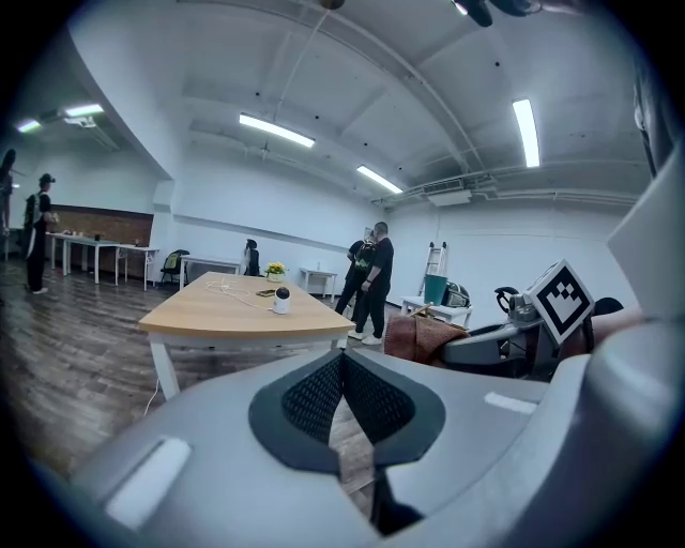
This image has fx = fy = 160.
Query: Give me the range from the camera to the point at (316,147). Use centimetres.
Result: 287cm
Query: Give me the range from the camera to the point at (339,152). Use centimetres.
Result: 293cm
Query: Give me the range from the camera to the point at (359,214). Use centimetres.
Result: 462cm
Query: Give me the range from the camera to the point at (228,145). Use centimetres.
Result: 250cm
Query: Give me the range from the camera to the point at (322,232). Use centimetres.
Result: 410cm
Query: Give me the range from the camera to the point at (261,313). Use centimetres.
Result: 64cm
